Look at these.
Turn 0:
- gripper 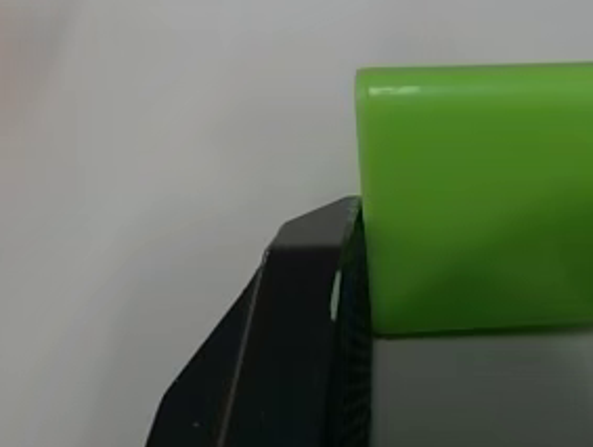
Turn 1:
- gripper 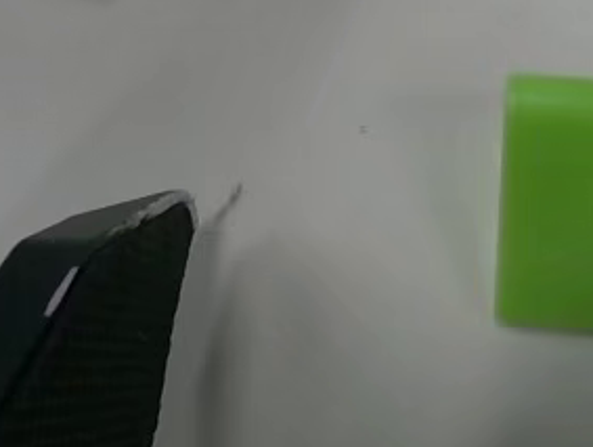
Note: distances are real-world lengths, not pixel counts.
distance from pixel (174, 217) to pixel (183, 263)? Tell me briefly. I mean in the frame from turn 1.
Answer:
Around 0.6 cm.
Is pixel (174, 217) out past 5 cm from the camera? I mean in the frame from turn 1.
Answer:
Yes
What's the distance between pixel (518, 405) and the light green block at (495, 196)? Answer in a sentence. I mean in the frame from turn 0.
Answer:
They're about 2.4 cm apart.
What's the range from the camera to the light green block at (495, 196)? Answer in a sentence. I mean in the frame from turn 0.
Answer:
I'd say 8.5 cm.
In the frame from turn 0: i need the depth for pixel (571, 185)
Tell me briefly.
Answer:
Estimated at 8.4 cm.
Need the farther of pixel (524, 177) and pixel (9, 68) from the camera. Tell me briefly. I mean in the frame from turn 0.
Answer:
Farther: pixel (9, 68)
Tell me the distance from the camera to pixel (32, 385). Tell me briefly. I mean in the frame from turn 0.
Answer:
Estimated at 9.7 cm.
